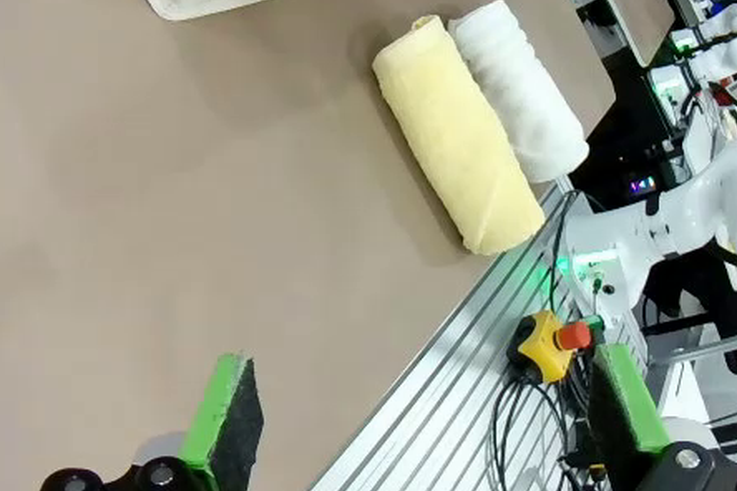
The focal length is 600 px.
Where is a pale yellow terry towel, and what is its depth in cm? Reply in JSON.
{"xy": [455, 135], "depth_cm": 51.7}
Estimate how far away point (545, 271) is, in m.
0.972
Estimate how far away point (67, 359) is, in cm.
27.2
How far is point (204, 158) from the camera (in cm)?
38.1
